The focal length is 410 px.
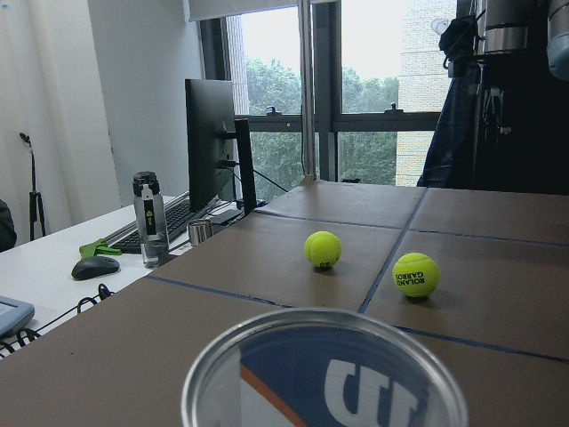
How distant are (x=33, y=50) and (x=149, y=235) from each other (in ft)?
6.695

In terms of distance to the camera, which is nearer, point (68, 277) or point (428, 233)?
point (428, 233)

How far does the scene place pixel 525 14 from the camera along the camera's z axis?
2.352 feet

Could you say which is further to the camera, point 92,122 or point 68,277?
point 92,122

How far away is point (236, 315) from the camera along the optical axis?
61.8 cm

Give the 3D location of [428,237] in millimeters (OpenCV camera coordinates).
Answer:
(305, 47, 881)

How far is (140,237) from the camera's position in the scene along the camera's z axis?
3.403 ft

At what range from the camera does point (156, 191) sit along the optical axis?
1.020 m

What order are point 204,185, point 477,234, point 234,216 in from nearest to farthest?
1. point 477,234
2. point 204,185
3. point 234,216

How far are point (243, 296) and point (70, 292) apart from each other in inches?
19.65

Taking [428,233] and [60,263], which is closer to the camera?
[428,233]

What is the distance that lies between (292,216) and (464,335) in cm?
59.9

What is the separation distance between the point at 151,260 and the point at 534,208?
0.971m

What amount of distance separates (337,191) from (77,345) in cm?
89.8

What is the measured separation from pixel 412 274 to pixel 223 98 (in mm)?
853

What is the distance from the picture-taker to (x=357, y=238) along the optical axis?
2.941ft

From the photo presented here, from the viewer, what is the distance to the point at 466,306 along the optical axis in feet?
2.003

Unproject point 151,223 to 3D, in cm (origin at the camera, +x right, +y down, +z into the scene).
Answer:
(-32.8, 1.9, 101.9)

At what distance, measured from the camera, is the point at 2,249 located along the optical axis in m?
1.295

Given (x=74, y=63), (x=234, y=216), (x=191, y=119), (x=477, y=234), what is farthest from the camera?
(x=74, y=63)

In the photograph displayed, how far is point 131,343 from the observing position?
0.560 metres

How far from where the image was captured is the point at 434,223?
3.169ft

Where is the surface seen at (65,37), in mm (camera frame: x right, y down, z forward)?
(-1218, -988, 2286)
